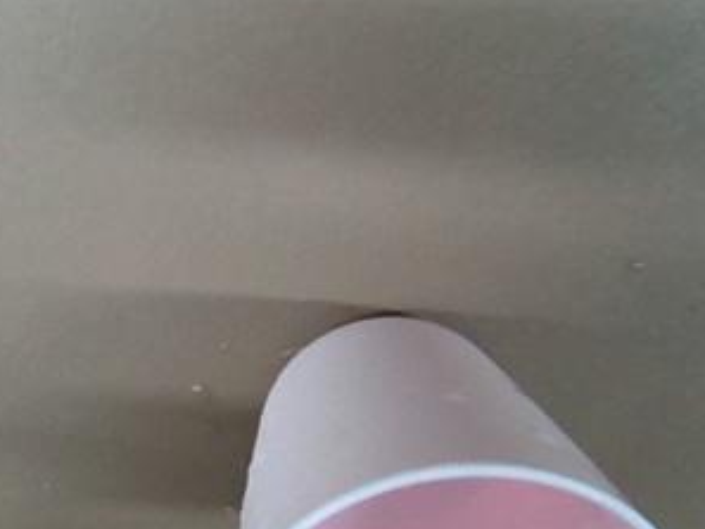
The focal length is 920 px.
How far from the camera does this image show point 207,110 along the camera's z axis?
193 millimetres

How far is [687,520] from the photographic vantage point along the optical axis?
0.234 m

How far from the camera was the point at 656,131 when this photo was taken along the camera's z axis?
202mm

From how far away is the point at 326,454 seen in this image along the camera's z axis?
0.479 ft

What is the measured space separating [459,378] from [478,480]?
0.054 metres

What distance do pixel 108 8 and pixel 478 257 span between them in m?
0.095

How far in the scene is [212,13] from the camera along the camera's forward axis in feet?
0.613

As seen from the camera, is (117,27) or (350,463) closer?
(350,463)

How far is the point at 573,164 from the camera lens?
20.2 cm

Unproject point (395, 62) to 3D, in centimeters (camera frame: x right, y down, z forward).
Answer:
(0.9, -4.2, 19.3)

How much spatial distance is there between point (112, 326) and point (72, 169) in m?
0.037

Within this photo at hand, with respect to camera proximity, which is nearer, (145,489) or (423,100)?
(423,100)

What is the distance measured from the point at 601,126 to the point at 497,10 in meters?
0.034

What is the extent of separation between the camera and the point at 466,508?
8.41 inches

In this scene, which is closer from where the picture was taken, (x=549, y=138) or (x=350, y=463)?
(x=350, y=463)

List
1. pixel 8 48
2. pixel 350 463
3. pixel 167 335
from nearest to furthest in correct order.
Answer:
1. pixel 350 463
2. pixel 8 48
3. pixel 167 335

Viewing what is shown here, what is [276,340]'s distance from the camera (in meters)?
0.210

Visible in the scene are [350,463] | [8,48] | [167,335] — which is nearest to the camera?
[350,463]

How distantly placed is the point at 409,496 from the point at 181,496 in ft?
0.183

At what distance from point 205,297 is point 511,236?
0.228ft

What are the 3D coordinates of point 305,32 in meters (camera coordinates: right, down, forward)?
(-0.010, -0.047, 0.189)

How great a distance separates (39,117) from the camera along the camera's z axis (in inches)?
7.50

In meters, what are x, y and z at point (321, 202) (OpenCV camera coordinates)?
(-0.007, -0.013, 0.201)
